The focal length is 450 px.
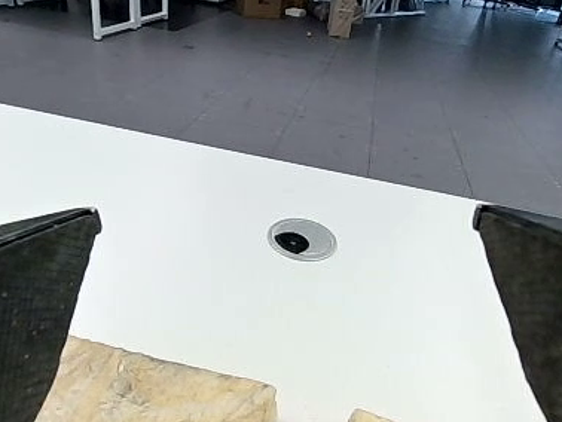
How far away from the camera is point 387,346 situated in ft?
0.946

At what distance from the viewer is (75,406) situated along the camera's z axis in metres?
0.206

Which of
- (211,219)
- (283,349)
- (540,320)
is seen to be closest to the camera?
(540,320)

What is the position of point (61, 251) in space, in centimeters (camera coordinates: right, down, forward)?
(-4.1, 0.8, 8.5)

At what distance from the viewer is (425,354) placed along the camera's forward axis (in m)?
0.286

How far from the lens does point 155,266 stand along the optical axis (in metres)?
0.327

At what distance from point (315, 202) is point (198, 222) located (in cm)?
11.2

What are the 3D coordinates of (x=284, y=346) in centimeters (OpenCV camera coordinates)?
(0.2, 8.3, 28.0)

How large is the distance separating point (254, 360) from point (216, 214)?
0.151m

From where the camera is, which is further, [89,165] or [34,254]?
[89,165]

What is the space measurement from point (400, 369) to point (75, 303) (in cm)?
23.0

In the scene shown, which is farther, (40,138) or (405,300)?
(40,138)

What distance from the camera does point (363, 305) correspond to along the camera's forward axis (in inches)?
12.49

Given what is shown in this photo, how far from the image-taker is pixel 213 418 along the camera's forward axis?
20.8cm

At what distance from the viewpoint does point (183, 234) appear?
1.188 ft

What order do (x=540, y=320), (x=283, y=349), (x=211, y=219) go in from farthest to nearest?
1. (x=211, y=219)
2. (x=283, y=349)
3. (x=540, y=320)

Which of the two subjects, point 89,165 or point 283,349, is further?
point 89,165

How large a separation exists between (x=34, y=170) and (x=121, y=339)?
0.227 metres

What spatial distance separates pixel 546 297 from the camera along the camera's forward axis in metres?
0.072

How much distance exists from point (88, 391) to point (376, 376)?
156 mm

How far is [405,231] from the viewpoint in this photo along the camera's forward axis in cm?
40.0

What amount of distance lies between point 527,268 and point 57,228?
0.084 m

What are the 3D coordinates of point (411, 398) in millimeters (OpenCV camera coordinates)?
(74, 106, 259)
